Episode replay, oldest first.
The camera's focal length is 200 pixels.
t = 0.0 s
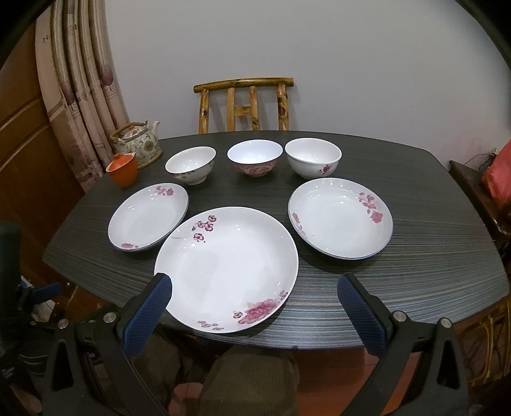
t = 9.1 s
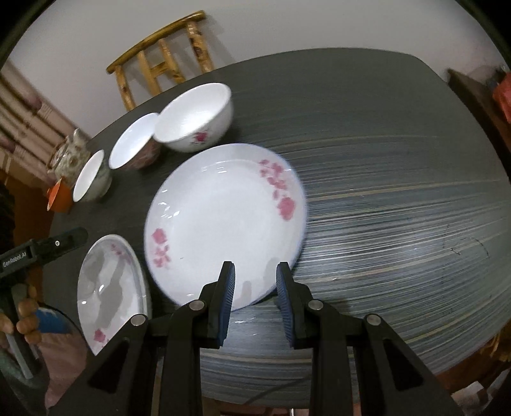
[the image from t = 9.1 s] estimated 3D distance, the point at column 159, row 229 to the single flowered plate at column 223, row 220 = 2.9 inches
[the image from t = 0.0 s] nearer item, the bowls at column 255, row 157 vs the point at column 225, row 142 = the bowls at column 255, row 157
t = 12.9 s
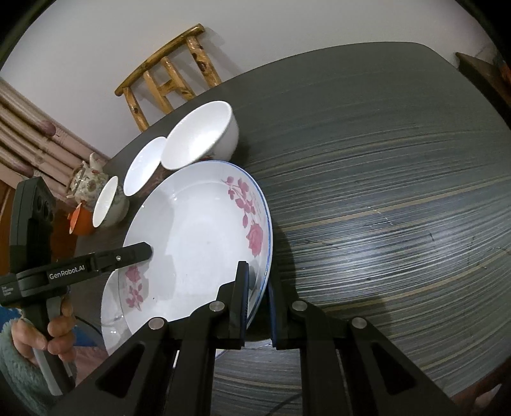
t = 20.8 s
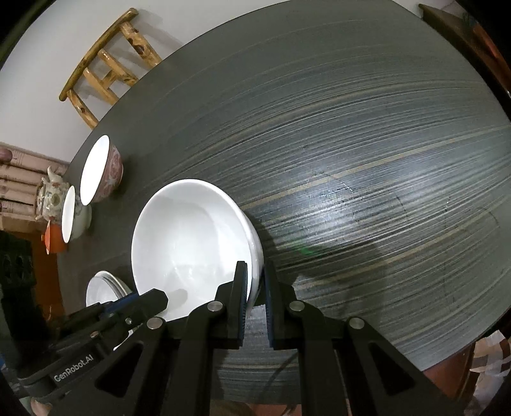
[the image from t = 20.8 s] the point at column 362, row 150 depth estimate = 5.5 inches
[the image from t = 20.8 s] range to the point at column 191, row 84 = 8.9 inches
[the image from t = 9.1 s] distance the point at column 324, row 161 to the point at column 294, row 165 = 1.3 inches
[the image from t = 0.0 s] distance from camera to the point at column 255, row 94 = 25.9 inches
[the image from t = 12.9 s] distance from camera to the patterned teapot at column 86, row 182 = 16.4 inches
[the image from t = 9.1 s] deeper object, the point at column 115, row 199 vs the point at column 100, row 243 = the point at column 115, row 199
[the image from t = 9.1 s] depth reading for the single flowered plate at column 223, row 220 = 7.8 inches
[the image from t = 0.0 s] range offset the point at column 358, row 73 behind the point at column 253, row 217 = 9.1 inches
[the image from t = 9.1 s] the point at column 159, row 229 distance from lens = 7.8 inches
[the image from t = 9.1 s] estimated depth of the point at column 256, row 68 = 12.4 inches
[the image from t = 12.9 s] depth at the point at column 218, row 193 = 6.5 inches
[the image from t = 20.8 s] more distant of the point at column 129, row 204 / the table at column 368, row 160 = the point at column 129, row 204
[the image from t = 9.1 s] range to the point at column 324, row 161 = 7.7 inches
